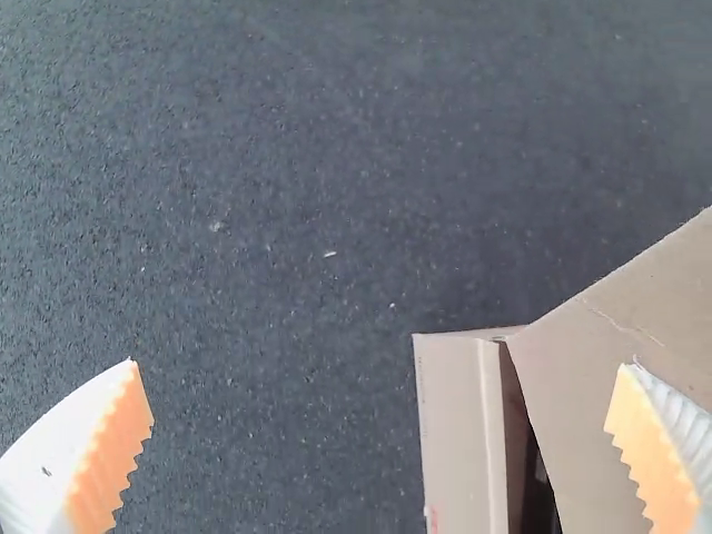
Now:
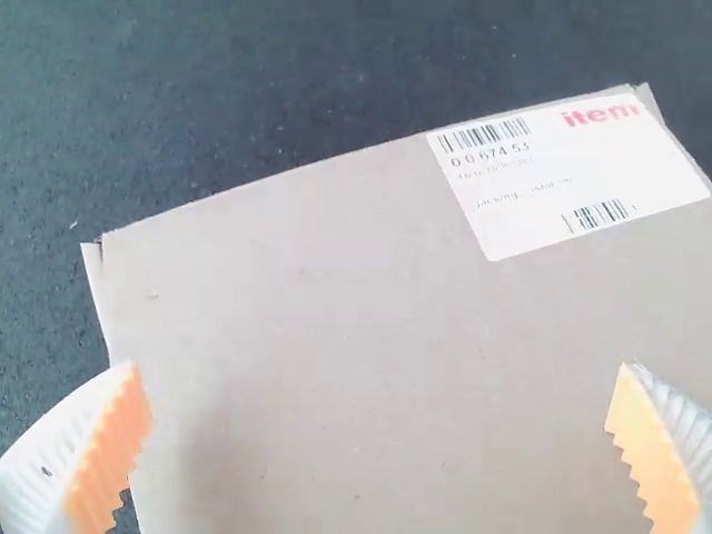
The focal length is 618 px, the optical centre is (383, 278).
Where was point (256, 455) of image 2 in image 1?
out of view
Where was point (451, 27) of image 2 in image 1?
[681, 185]
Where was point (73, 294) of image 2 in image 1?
[312, 327]
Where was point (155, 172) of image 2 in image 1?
[430, 233]
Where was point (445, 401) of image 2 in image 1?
out of view
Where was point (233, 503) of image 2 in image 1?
out of view
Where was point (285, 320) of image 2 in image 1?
hidden
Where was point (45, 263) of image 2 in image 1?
[283, 283]
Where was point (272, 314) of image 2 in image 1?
hidden
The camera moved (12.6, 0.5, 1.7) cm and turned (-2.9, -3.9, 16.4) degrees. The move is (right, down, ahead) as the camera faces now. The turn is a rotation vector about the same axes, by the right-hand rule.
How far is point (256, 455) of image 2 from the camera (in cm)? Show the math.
Same point in image 1: out of view, so can't triangulate
Depth by eye ~ 13.2 cm
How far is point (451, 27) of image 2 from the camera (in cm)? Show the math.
Same point in image 1: (681, 185)
Lens distortion: too large to triangulate
Depth by eye ~ 26.2 cm
